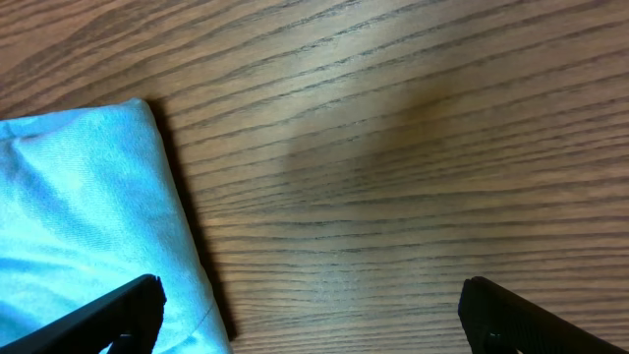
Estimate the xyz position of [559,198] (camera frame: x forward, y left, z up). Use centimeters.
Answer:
(15.1, -11.9, -1.1)

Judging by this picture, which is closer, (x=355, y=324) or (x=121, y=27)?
(x=121, y=27)

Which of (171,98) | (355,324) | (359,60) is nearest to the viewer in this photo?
(359,60)

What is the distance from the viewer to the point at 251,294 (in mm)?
201

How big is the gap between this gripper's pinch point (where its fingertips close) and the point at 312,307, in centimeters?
11.1

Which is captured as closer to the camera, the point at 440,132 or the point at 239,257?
the point at 440,132

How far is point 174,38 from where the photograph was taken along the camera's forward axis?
162 millimetres

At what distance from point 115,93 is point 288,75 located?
3.95 inches

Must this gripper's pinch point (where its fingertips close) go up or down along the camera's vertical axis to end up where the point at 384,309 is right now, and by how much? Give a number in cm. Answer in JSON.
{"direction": "down", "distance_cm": 4.4}

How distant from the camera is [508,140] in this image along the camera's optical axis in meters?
0.147

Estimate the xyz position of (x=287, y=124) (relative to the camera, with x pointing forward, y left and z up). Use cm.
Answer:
(16.4, 1.2, 2.6)

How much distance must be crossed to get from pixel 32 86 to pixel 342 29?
183 millimetres

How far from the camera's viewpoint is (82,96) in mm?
182

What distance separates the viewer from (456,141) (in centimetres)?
15.2

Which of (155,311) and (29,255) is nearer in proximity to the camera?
(155,311)

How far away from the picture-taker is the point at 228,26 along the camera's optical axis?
6.11 inches

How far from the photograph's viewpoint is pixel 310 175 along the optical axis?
6.71 inches

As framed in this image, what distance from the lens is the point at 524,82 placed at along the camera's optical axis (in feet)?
0.457

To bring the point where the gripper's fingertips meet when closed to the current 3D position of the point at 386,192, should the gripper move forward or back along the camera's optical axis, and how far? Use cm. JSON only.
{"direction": "forward", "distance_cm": 7.1}

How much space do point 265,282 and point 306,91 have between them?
117 millimetres

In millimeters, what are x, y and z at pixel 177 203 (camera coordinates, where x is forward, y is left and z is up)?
(174, 74, -15)

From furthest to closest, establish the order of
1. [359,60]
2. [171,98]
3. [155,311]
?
[171,98] > [359,60] > [155,311]

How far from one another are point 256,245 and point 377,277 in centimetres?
7.3

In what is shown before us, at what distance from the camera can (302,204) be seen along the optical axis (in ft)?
0.577

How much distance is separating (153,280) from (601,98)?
0.187 metres

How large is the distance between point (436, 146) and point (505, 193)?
0.041m

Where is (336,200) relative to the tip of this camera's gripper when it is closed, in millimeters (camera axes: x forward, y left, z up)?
(77, -14, 22)
